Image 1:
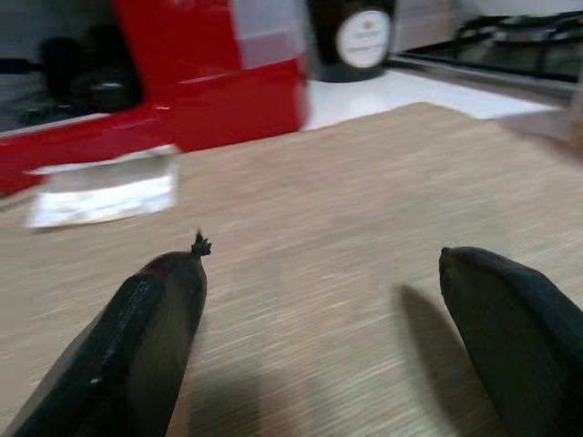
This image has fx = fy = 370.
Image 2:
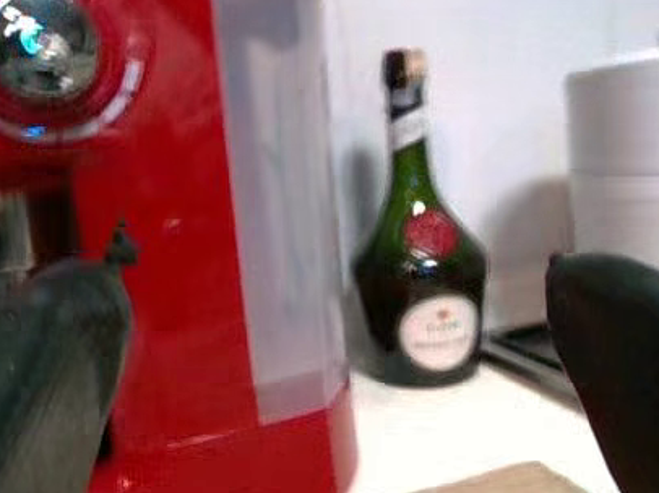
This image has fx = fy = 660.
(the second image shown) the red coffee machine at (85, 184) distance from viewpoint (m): 0.282
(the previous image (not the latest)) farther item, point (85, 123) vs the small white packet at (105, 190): point (85, 123)
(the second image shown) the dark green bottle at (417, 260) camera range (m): 0.465
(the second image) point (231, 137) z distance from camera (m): 0.295
